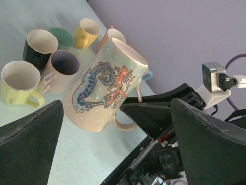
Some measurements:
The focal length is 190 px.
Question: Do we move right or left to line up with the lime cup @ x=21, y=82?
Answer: left

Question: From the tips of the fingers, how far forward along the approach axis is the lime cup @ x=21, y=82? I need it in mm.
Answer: 213

